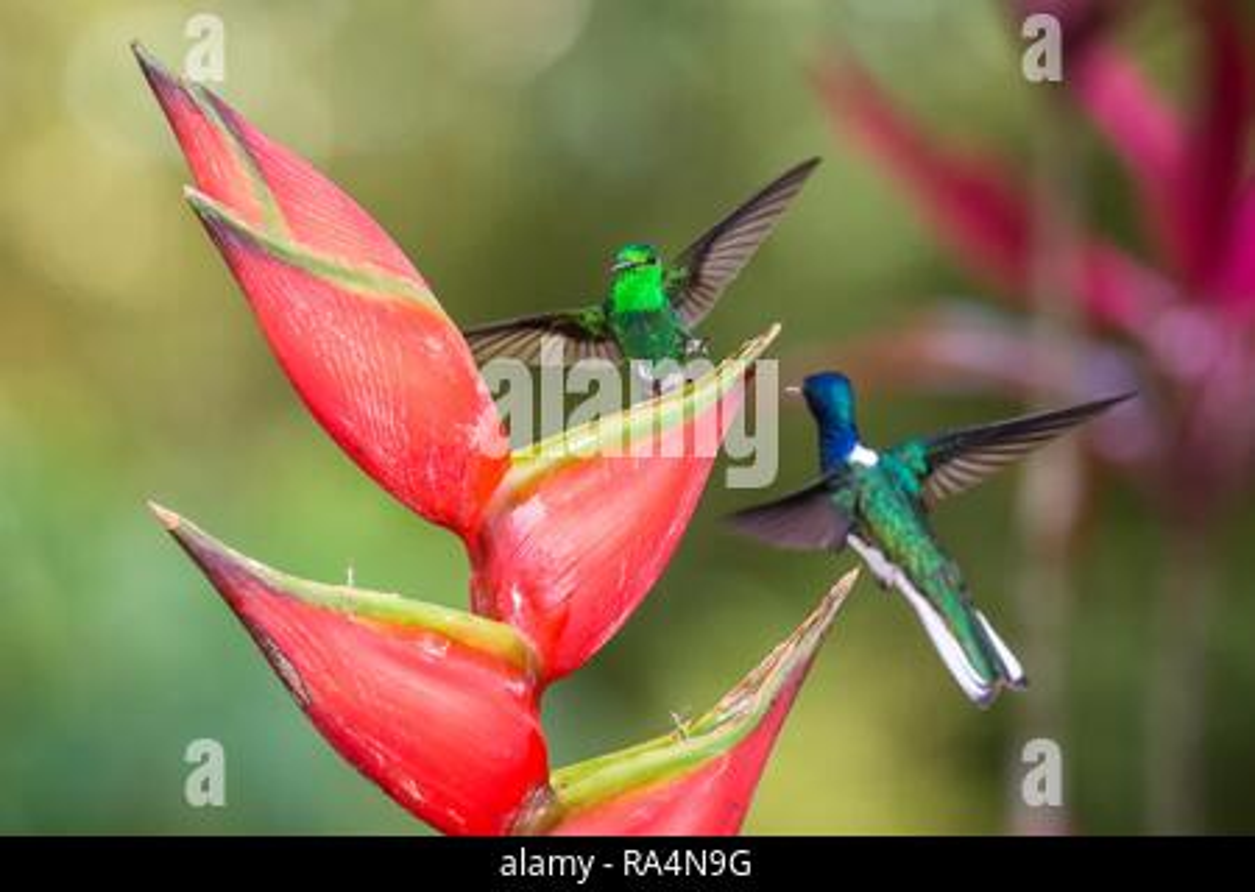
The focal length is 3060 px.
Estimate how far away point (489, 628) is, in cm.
49.9
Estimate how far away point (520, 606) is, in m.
0.503
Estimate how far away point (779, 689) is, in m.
0.504
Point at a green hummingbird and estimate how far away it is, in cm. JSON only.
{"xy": [902, 517], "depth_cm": 60.0}
